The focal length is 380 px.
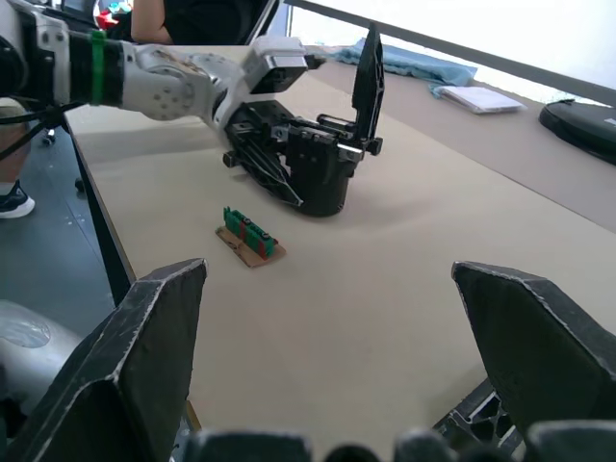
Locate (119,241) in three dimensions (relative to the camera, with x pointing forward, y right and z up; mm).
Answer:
(258, -130, -5)

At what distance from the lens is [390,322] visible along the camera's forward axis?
22.2 cm

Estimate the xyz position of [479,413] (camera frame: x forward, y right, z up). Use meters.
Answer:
(0.166, 0.074, -0.078)

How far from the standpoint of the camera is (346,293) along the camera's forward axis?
9.45 inches

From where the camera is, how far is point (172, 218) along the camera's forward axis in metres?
0.285

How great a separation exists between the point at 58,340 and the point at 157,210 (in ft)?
0.613

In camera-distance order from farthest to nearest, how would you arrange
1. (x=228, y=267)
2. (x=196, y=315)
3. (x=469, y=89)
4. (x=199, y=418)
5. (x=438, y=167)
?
(x=469, y=89) > (x=438, y=167) > (x=228, y=267) > (x=199, y=418) > (x=196, y=315)

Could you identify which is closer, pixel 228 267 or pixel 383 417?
pixel 383 417

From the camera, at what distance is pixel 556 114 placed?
0.551 metres

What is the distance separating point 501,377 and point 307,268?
178 mm

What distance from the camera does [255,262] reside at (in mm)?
254

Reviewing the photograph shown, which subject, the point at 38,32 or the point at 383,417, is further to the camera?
the point at 38,32

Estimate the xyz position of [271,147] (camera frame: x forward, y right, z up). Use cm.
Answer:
(31.2, -3.2, 7.1)

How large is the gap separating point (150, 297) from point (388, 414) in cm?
14.6

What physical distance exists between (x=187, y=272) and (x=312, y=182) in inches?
8.35

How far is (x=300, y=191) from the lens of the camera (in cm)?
30.0

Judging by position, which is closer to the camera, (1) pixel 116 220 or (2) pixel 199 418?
(2) pixel 199 418

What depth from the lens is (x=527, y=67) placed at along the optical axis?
2.682 feet

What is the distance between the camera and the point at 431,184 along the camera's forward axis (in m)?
0.372

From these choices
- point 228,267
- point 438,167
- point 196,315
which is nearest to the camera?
point 196,315

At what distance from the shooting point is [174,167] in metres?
0.347

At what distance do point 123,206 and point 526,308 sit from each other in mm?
287

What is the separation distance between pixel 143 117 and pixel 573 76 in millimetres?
820
